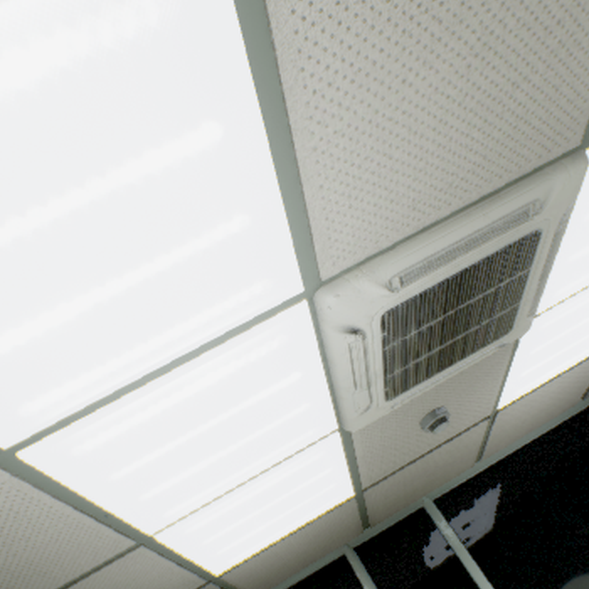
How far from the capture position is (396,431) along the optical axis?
2.75 meters

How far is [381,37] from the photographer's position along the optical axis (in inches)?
46.2

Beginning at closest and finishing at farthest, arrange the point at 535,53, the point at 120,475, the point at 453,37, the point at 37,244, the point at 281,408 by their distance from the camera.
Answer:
1. the point at 37,244
2. the point at 453,37
3. the point at 535,53
4. the point at 120,475
5. the point at 281,408

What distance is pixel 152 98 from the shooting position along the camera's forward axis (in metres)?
1.03

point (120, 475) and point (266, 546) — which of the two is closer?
point (120, 475)

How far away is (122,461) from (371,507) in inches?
89.1

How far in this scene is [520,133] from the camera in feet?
5.24

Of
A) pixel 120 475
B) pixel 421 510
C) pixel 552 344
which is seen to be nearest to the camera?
pixel 120 475

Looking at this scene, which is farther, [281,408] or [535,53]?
[281,408]

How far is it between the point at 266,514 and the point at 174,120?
7.15 feet

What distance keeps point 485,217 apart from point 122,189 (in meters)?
1.11

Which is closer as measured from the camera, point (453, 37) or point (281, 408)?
point (453, 37)

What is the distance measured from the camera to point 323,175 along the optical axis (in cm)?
134

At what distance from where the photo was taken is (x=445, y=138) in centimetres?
146

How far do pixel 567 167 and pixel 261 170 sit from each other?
108 cm

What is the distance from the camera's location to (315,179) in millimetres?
1337

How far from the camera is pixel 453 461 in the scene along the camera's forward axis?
369 cm

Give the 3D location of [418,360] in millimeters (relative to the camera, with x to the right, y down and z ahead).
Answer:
(493, 273, 2124)

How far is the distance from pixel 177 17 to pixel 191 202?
0.36m

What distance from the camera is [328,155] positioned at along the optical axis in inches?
51.6

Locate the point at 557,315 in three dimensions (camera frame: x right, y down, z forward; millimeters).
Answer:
(1323, 117, 2700)

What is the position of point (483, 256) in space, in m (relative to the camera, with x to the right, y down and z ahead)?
(0.63, -0.12, 1.82)

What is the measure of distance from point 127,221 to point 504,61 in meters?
0.97
